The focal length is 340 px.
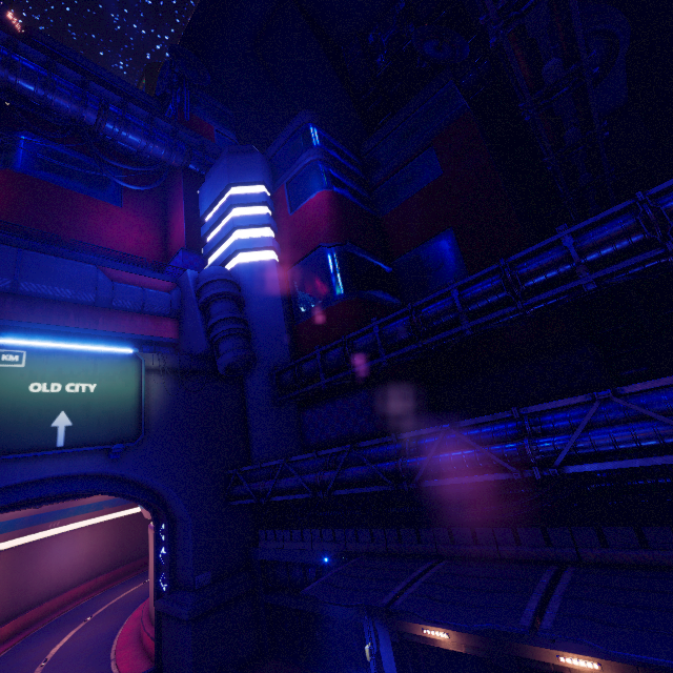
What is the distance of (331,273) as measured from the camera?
26453mm

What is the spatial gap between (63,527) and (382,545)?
45.6m

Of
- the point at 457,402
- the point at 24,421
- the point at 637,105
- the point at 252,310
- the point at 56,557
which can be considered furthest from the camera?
the point at 56,557

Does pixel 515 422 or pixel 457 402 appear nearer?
pixel 515 422

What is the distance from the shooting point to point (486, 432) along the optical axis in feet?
42.3

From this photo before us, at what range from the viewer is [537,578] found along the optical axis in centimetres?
1020

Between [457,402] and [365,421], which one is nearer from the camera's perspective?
[365,421]

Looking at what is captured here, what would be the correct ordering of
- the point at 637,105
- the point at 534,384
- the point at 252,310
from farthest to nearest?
the point at 637,105 > the point at 252,310 > the point at 534,384

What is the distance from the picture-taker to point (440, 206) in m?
29.2

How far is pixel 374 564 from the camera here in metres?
14.3

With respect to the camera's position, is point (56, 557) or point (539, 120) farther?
point (56, 557)

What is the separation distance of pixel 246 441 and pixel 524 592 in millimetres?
19620

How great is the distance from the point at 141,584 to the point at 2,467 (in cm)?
3675

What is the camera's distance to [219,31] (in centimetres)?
5066

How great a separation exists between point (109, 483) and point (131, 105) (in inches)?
1388

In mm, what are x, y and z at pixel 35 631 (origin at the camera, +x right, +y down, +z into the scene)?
(-28986, 28379, 32375)

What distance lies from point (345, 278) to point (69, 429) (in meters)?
19.3

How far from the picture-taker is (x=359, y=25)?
52031 mm

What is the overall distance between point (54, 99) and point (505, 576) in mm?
45373

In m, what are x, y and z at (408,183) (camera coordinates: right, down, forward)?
(6.86, -14.58, 32.06)

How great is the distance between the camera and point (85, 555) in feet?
141

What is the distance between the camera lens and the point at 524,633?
8.04 meters

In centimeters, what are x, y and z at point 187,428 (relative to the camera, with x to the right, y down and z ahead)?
(-987, 610, 2231)
